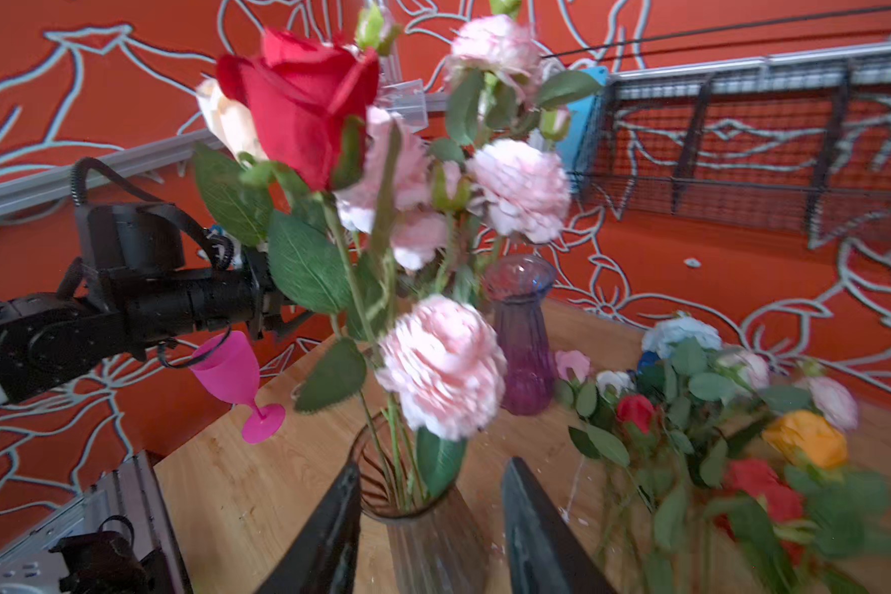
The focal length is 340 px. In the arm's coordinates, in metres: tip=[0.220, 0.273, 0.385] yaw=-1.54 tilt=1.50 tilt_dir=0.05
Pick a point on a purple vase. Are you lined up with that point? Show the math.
Purple vase: pixel (520, 335)
Where the gripper would land if lowered straight down: below the picture
Offset right in the picture ≈ 0.080 m
Offset up in the picture ≈ 0.304 m
Picture right, in the arm's axes = (cos(yaw), sin(yaw)) = (cos(-1.54), sin(-1.54)) = (0.031, -1.000)
Picture up, in the arm's axes = (-sin(yaw), cos(yaw)) = (1.000, 0.031)
Move = offset right * picture right + offset up * picture up = 0.080 * (0.031, -1.000) + 0.304 * (1.000, 0.031) = (0.306, -0.071) m
New position = tip + move = (0.220, 0.273) + (0.306, -0.071) = (0.526, 0.202) m
Length of the move = sqrt(0.306^2 + (-0.071)^2) = 0.314 m
Lined up (within 0.02 m)? 0.314 >= 0.02, so no
